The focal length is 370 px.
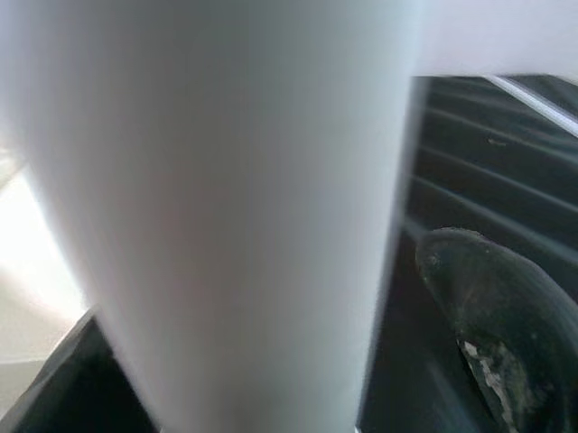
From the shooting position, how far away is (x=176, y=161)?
0.328 ft

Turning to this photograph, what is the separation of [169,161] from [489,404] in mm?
91

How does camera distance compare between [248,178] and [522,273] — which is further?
[248,178]

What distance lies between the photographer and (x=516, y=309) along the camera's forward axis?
0.210 ft

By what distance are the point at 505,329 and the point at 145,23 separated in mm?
114

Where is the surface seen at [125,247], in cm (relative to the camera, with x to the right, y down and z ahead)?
(-4.5, 1.0, 10.0)

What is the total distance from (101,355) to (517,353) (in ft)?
0.238

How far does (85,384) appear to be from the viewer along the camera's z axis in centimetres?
6.1

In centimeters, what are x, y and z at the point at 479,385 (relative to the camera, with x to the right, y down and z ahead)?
(3.6, 3.3, 6.9)

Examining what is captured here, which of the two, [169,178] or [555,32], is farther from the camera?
[555,32]

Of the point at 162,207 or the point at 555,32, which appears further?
the point at 555,32

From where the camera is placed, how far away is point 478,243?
0.082 m

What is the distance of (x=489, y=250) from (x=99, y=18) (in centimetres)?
11.8

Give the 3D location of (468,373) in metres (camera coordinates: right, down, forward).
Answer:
(0.036, 0.032, 0.073)

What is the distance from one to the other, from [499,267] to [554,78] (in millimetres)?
1069

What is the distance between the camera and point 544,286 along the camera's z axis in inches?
2.60

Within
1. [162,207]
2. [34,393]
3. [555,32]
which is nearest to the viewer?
[34,393]

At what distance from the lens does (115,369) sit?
66 millimetres

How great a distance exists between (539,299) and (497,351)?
1.2 cm

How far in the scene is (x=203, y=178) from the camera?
0.100 m

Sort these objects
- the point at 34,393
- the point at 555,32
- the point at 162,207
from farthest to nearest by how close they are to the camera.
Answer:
1. the point at 555,32
2. the point at 162,207
3. the point at 34,393

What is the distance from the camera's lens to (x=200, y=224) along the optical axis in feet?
0.312

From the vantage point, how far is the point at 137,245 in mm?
97
